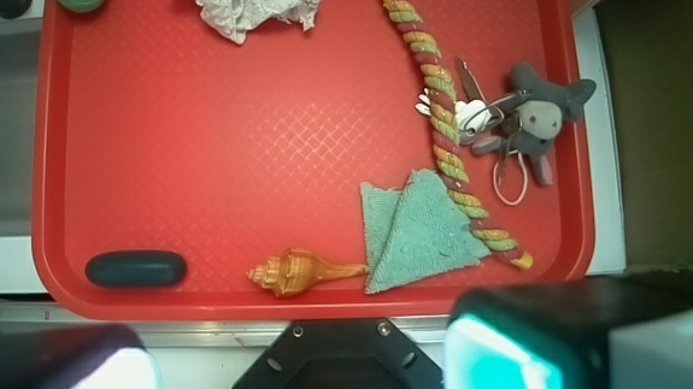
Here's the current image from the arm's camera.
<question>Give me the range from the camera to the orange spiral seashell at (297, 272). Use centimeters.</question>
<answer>25.4 centimeters</answer>
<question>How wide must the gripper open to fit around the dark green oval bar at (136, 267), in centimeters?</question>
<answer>2.4 centimeters</answer>
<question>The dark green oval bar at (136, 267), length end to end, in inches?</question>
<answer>2.6 inches</answer>
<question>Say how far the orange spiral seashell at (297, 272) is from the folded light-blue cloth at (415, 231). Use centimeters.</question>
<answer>8.4 centimeters</answer>
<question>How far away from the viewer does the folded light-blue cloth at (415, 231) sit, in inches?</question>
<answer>10.5 inches</answer>
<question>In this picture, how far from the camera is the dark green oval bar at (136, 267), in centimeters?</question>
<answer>25.7 centimeters</answer>
